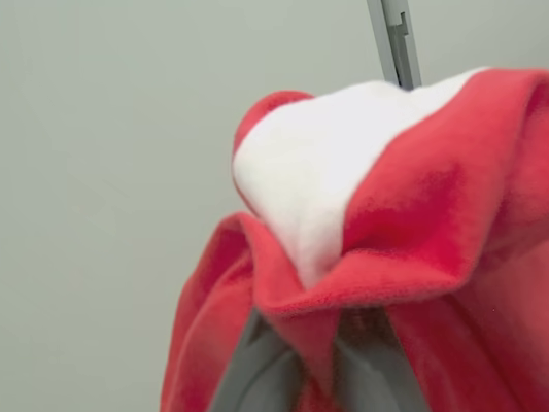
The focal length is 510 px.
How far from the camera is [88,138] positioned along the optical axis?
1.997 feet

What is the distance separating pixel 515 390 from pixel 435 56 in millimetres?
804

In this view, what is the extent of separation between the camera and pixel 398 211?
0.077 metres

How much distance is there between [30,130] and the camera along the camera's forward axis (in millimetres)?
579

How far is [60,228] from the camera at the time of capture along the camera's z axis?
0.616 m

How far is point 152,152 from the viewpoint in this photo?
645mm

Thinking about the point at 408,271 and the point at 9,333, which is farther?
the point at 9,333

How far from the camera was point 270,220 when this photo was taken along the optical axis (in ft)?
0.306

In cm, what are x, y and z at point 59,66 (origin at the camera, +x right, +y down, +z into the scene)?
(-23.1, -15.1, 57.7)

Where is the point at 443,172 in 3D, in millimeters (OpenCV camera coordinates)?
(26, -5, 77)

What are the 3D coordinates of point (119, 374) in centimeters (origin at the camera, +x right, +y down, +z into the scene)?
(-20.7, 22.8, 69.5)

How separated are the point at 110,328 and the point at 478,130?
2.175ft

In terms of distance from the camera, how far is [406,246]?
0.079m

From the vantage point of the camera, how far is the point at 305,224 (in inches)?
3.36

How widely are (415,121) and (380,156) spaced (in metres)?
0.010

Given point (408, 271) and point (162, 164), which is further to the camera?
point (162, 164)

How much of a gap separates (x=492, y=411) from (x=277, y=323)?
61 mm

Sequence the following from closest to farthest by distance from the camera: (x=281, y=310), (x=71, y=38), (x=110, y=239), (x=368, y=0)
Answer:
(x=281, y=310) < (x=71, y=38) < (x=110, y=239) < (x=368, y=0)

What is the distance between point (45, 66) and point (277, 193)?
0.556 metres

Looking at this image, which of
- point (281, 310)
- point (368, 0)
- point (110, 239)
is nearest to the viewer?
point (281, 310)

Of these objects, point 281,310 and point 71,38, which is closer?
point 281,310

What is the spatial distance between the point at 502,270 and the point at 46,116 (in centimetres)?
57.9

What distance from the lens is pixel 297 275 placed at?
3.30 inches
